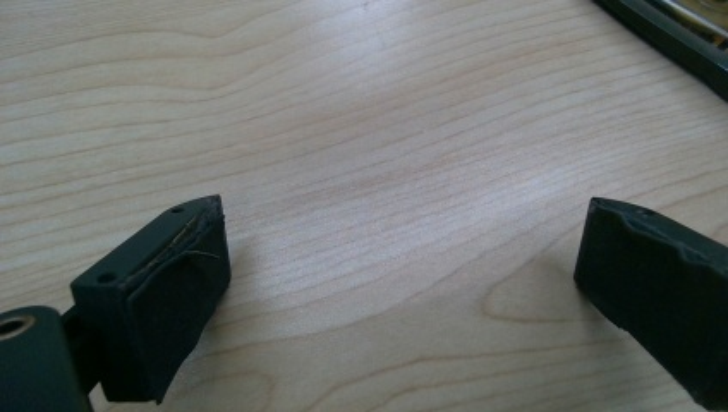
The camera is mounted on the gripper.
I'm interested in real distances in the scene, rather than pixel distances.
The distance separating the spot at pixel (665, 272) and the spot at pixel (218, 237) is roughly 8.4cm.
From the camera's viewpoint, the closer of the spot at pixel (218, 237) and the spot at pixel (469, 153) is the spot at pixel (218, 237).
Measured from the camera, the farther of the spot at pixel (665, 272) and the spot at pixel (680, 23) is the spot at pixel (680, 23).
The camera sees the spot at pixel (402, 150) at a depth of 11.3cm.
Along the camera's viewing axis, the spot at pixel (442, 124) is 11.7cm out.
